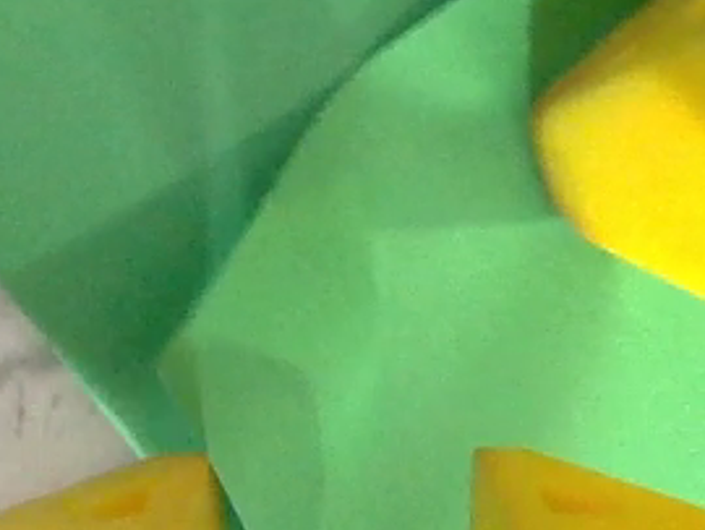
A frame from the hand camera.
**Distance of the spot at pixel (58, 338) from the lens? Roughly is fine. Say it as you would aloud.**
Ten centimetres

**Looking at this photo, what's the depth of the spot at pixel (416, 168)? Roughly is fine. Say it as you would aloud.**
Eleven centimetres

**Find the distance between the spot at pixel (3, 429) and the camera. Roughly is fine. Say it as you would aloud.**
Ten centimetres

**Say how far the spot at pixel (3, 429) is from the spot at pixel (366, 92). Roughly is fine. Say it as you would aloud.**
Five centimetres

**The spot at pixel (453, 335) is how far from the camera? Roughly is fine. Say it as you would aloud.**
Twelve centimetres

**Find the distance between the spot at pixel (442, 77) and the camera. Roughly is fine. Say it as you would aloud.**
Eleven centimetres

